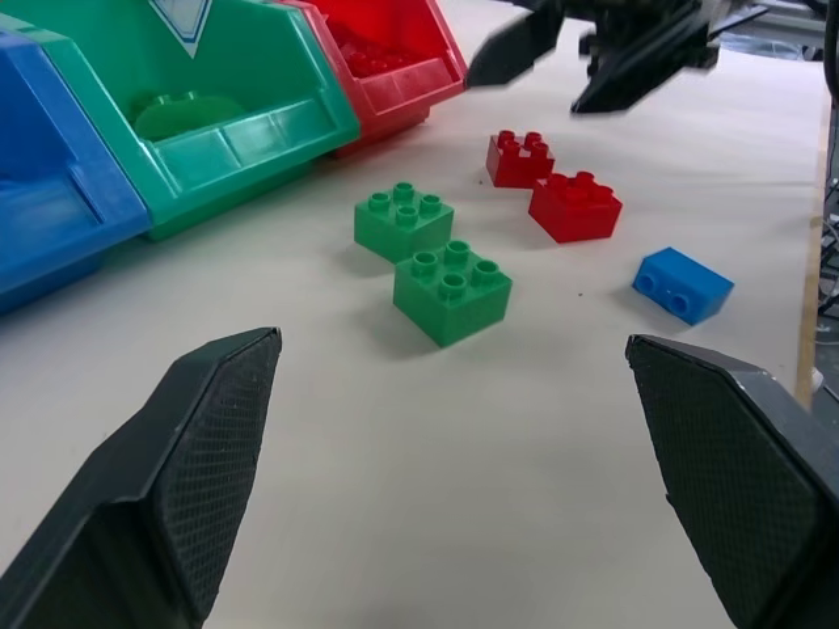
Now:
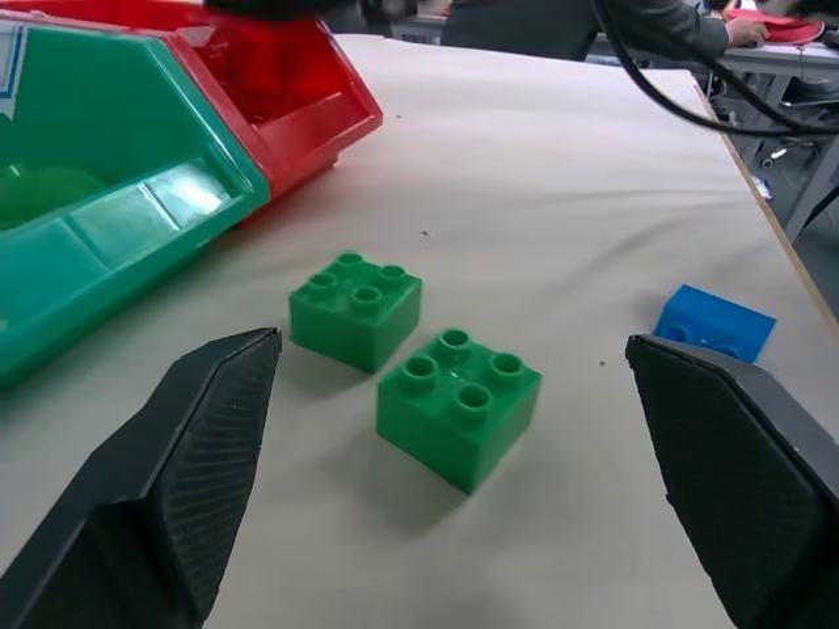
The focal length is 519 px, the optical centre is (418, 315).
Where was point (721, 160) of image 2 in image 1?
[796, 151]
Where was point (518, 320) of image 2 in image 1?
[526, 253]
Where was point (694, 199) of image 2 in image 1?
[742, 187]
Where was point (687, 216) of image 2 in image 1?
[725, 201]
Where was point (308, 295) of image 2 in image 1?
[368, 206]
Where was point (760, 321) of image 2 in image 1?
[720, 283]
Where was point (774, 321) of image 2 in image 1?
[731, 285]
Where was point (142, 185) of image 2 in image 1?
[270, 114]
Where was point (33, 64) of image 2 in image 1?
[212, 19]
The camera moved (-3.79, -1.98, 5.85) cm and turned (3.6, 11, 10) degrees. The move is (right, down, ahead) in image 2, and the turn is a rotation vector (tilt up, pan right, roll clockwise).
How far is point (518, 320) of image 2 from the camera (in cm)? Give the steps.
Match in image 1: (526, 253)
Lens distortion: small
Without the rotation = (526, 253) rotated by (-3.6, -11, -10) degrees = (416, 278)
Disparity in x = 416 - 518 = -102 px
Pixels from centre = 416 - 418 = -2 px
Depth = (focal length · move right - pixels from centre · move ahead) / disparity = (519 · (-3.79) - (-2) · 5.85) / (-102) = (-1967.01 - (-11.7)) / (-102) = -1955.31 / (-102) = 19.2 cm
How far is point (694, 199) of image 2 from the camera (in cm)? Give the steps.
Match in image 1: (742, 187)
Lens distortion: small
Without the rotation = (742, 187) rotated by (-3.6, -11, -10) degrees = (593, 190)
Disparity in x = 593 - 694 = -101 px
Pixels from centre = 593 - 418 = 175 px
Depth = (focal length · move right - pixels from centre · move ahead) / disparity = (519 · (-3.79) - 175 · 5.85) / (-101) = (-1967.01 - 1023.75) / (-101) = -2990.76 / (-101) = 29.6 cm
